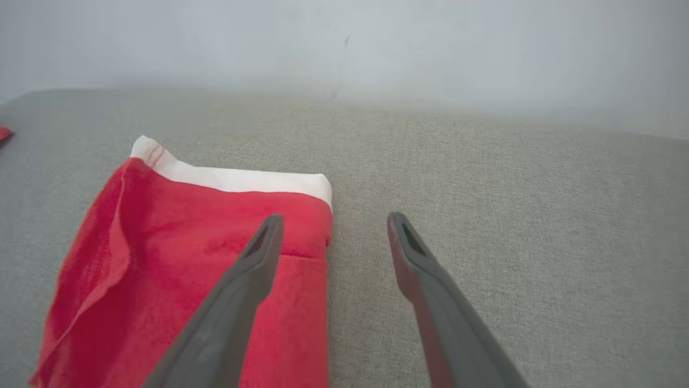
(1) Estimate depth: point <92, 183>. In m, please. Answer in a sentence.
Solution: From the viewpoint of this photo, point <92, 183> is 0.252m away.
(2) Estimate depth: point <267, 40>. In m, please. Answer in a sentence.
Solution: From the viewpoint of this photo, point <267, 40> is 0.384m away.
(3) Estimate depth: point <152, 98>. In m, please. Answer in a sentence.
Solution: From the viewpoint of this photo, point <152, 98> is 0.334m away.
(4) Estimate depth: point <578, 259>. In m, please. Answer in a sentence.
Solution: From the viewpoint of this photo, point <578, 259> is 0.178m away.
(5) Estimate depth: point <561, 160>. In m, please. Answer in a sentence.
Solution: From the viewpoint of this photo, point <561, 160> is 0.227m away.
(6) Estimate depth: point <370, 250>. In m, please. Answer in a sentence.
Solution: From the viewpoint of this photo, point <370, 250> is 0.194m away.
